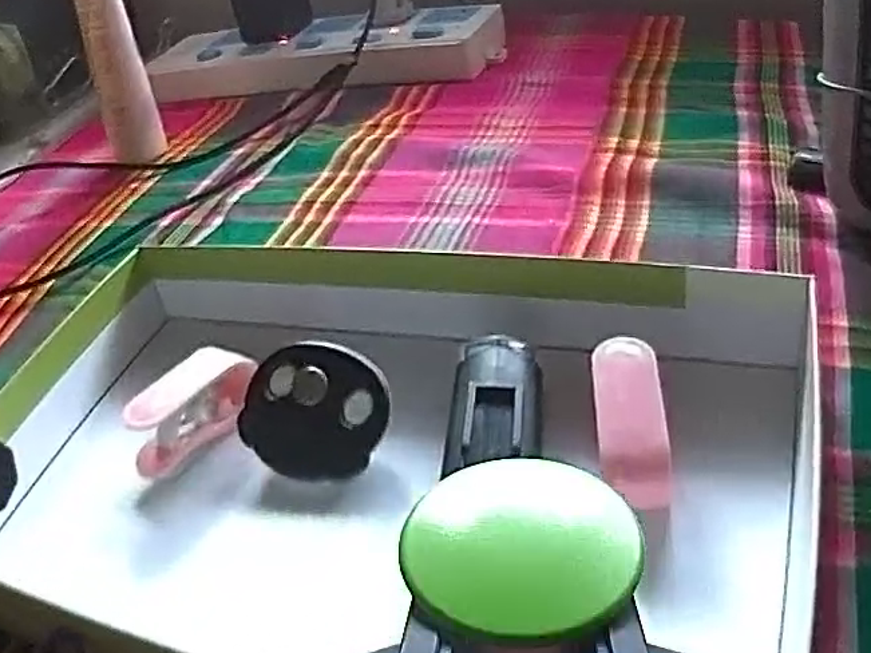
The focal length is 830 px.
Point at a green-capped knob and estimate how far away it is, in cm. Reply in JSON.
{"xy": [521, 547], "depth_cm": 10.9}
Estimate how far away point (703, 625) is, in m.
0.184
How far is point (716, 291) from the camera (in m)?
0.232
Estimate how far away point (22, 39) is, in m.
0.521
